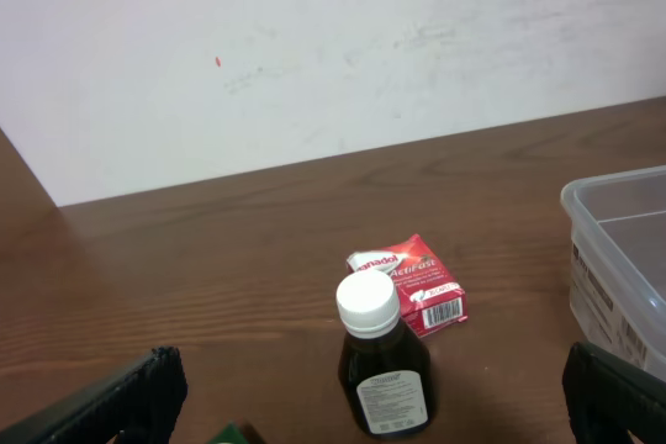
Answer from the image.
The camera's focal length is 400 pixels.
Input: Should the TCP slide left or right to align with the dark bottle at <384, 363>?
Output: right
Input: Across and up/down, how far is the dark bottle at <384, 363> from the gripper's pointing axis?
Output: 1.1 cm to the right / 8.4 cm down
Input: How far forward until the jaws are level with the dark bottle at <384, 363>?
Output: about 8.3 cm
